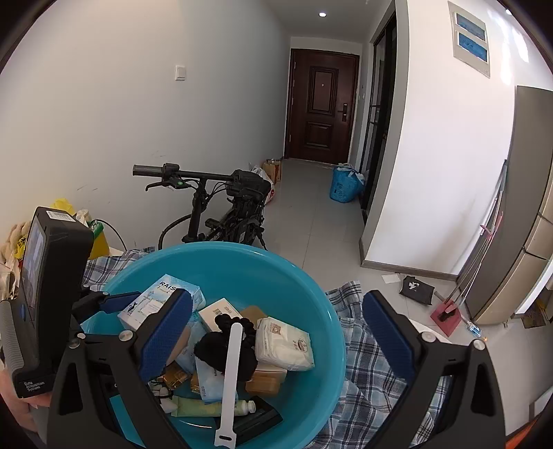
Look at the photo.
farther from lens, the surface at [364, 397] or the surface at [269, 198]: The surface at [269, 198]
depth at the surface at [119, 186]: 0.8 metres
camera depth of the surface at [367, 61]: 2.0 metres
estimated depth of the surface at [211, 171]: 1.6 metres
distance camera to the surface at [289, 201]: 2.4 metres
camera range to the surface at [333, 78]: 2.9 metres
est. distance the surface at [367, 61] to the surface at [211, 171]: 2.6 metres
